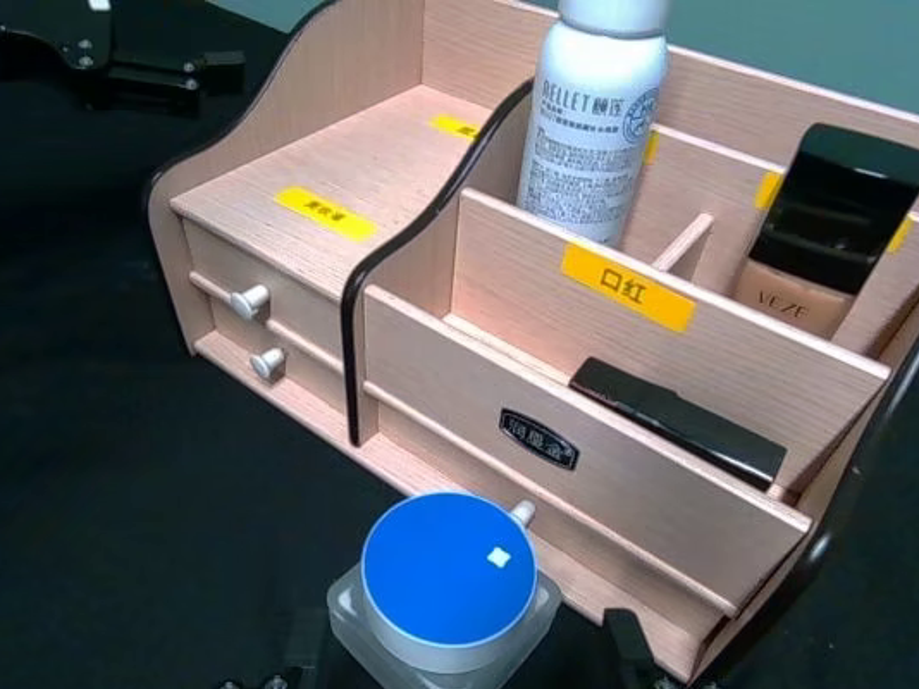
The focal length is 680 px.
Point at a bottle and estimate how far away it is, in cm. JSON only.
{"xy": [604, 52], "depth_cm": 21.5}
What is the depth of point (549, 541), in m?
0.27
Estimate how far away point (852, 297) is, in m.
0.23
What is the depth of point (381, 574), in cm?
20.4
